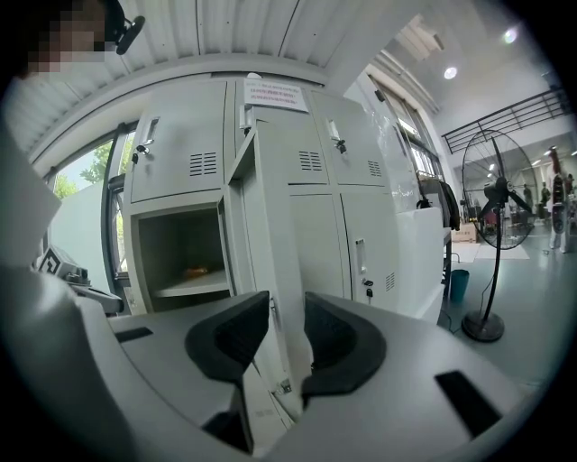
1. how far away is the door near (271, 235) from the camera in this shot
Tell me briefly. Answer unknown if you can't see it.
0.099 m, roughly.
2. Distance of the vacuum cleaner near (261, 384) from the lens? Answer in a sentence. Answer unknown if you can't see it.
unknown
